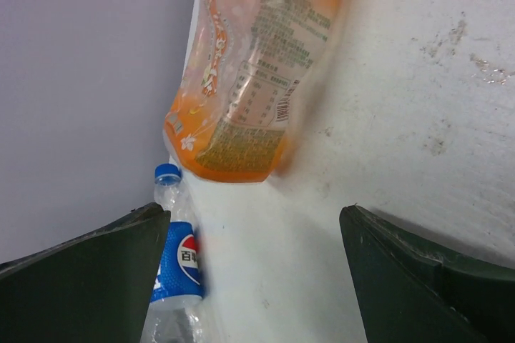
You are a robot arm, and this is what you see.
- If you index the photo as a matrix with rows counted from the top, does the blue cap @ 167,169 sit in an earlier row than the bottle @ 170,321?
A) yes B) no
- A
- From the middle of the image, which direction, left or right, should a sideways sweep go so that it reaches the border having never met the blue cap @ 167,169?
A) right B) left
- A
